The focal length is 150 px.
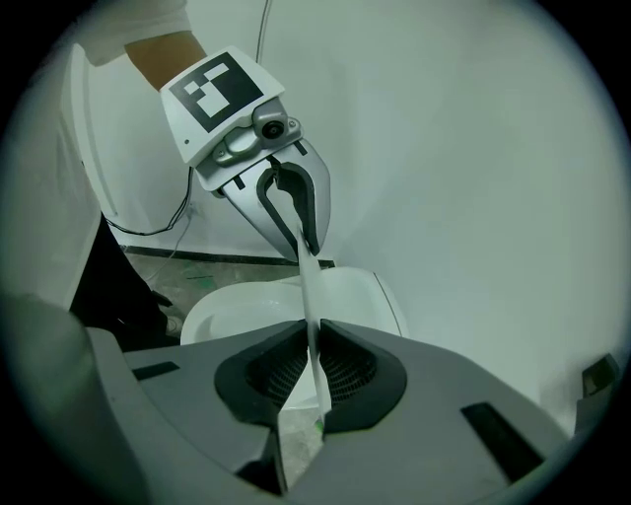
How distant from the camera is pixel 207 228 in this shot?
2.163ft

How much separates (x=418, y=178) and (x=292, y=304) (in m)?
0.727

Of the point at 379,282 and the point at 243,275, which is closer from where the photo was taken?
the point at 379,282

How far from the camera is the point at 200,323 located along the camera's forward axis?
1.097 ft

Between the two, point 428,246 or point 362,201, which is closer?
point 428,246

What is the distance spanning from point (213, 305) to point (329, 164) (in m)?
0.657

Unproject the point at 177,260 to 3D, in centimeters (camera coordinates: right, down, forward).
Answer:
(-86.2, 7.9, 72.9)

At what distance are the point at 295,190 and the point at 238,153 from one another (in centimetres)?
7.4

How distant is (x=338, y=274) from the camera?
1.562ft

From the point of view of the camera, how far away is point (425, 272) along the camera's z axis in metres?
0.506

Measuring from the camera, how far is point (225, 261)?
0.845m

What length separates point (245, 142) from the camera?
9.4cm

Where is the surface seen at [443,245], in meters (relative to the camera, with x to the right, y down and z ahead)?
(0.467, -0.012, 0.449)

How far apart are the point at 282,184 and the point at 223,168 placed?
70 mm

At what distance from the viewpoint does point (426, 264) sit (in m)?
0.507

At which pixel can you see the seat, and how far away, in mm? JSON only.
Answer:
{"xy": [241, 306], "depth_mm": 424}

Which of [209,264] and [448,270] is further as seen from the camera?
[209,264]

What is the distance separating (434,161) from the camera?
46.8 cm
